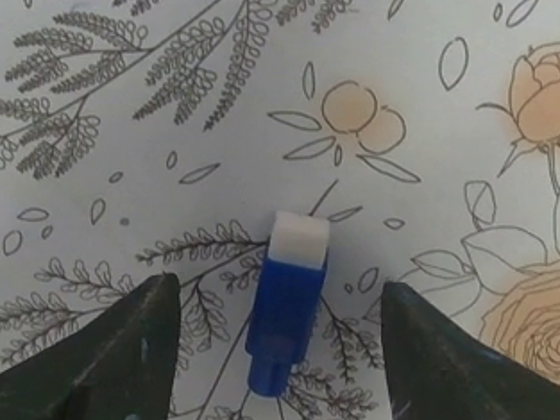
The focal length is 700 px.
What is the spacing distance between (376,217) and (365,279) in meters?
0.015

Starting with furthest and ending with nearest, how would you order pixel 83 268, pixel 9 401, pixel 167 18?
pixel 83 268, pixel 167 18, pixel 9 401

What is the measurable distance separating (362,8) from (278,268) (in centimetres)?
5.2

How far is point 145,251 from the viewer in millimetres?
152

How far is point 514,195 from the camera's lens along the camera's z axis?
141 millimetres

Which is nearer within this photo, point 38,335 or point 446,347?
point 446,347

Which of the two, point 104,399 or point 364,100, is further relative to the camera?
point 364,100

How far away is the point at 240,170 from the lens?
5.64 inches

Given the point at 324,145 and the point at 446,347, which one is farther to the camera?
the point at 324,145

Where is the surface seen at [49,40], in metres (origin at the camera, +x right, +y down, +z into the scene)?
(-0.045, -0.033, 0.136)

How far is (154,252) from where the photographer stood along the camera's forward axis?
0.498 feet

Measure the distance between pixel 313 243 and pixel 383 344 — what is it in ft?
0.081

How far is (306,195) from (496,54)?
4.6 centimetres

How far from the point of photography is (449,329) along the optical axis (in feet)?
0.360

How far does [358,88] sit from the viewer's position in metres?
0.135

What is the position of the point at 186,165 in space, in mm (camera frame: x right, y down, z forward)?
(-19, -9, 144)

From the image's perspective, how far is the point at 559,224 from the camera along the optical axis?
0.467 feet

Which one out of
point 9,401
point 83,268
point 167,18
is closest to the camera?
point 9,401

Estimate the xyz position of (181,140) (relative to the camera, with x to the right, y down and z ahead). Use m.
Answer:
(-0.020, -0.014, 0.142)

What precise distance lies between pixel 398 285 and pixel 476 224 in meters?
0.021

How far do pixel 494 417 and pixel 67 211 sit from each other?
0.339ft

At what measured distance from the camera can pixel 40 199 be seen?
0.489ft

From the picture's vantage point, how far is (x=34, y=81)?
0.139 metres
